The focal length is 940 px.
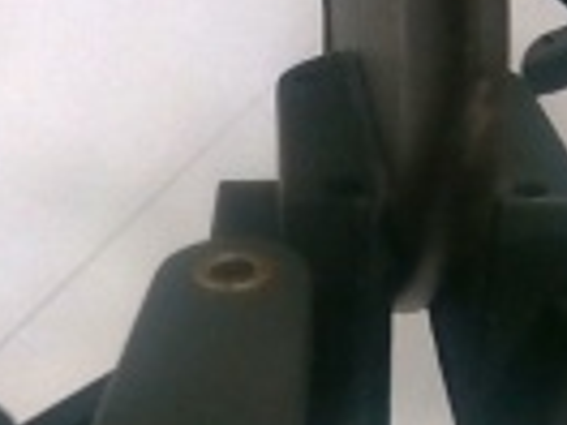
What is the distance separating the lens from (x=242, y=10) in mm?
404

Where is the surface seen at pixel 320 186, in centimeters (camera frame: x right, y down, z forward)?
(0.4, -0.2, 9.0)

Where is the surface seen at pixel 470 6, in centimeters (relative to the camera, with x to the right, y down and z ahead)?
(1.6, -1.8, 7.9)

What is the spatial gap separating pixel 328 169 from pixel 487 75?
2.0 centimetres

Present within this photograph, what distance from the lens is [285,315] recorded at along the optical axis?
76mm

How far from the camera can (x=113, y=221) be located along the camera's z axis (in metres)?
0.316

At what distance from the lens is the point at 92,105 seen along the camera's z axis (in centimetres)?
33.7

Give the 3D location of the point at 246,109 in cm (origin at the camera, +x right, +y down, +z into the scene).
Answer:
(-1.4, -4.1, 37.5)

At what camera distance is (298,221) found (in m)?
0.088

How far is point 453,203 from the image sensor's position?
85mm

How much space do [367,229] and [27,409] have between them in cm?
20.5

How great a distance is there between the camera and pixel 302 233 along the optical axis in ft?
0.288

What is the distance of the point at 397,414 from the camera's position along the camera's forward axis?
13.08 inches

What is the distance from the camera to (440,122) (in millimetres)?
82

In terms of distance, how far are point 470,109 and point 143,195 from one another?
0.254 meters
